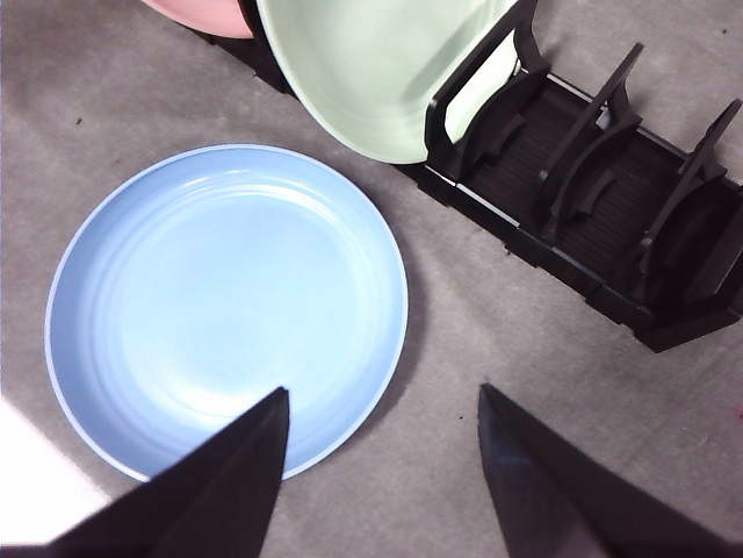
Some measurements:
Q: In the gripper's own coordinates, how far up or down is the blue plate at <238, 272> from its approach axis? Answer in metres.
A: The gripper should go 0.040 m down.
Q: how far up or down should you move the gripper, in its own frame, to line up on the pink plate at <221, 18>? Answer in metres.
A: The gripper should go 0.103 m up.
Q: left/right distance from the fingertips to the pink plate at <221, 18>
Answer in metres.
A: 0.096 m left.
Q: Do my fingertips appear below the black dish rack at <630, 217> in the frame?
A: Yes.
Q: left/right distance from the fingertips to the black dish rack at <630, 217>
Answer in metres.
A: 0.156 m right.
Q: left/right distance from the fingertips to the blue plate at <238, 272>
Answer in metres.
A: 0.087 m left.
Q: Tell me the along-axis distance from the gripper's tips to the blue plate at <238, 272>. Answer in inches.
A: 7.6 in in the pointing direction.
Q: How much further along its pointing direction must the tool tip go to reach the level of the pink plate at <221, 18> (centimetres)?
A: 24.7 cm from the fingertips.
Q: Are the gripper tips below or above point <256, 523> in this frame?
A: The gripper tips appear above point <256, 523> in the frame.
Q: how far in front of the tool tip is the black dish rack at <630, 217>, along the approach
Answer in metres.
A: Around 0.216 m to go.
